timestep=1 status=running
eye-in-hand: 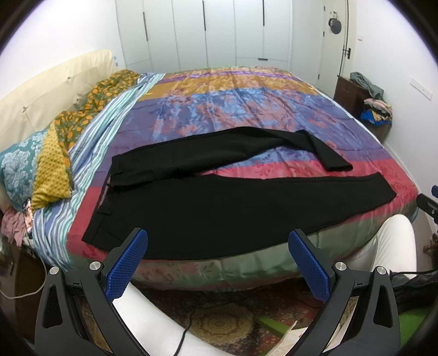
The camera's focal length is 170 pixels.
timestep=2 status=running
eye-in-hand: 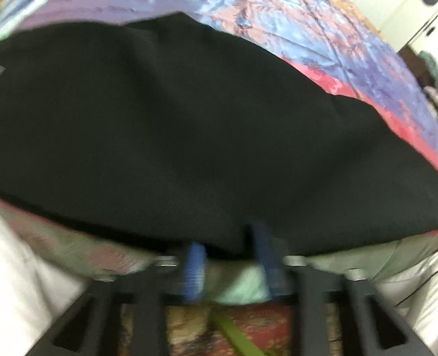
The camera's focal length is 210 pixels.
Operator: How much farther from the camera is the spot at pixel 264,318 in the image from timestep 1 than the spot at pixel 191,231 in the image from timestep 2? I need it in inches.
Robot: 13.5 inches
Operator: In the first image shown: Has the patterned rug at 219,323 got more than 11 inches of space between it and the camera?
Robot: Yes
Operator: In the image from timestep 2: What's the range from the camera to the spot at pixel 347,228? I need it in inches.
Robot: Approx. 5.3 inches
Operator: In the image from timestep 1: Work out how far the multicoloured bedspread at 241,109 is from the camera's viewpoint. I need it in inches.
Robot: Approx. 28.7 inches
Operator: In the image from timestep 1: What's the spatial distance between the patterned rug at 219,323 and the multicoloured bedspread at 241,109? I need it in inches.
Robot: Approx. 37.8 inches
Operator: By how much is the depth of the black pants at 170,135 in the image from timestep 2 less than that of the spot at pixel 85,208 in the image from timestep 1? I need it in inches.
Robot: 10.4 inches
